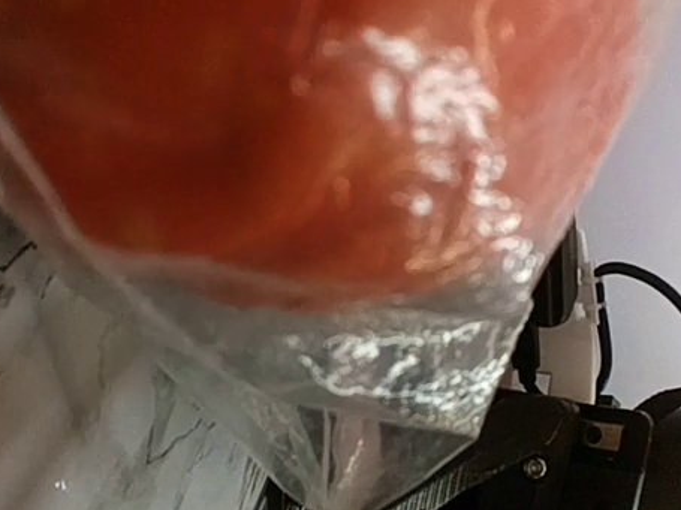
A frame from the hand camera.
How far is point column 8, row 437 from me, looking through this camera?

In camera coordinates, point column 8, row 437 has a depth of 7.0 cm.

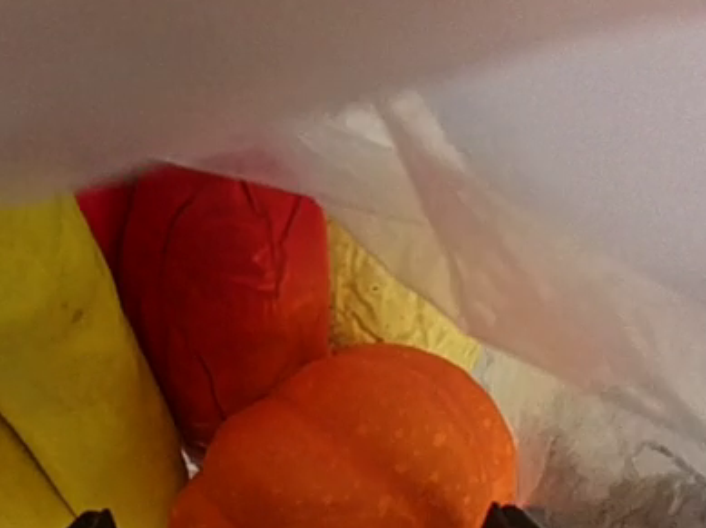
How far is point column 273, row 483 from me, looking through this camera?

In camera coordinates, point column 273, row 483 has a depth of 10.1 cm.

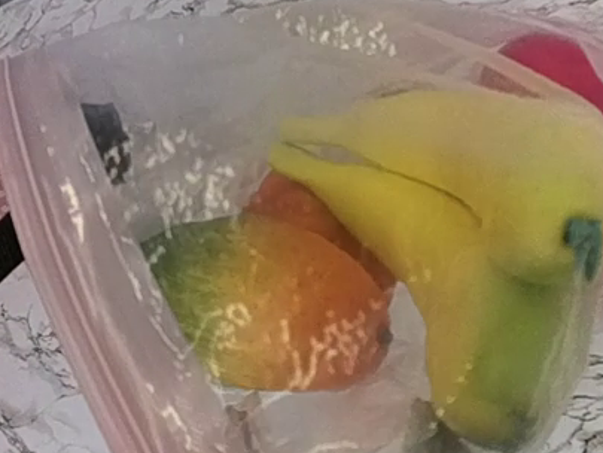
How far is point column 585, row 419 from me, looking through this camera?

In camera coordinates, point column 585, row 419 has a depth of 26.6 cm.

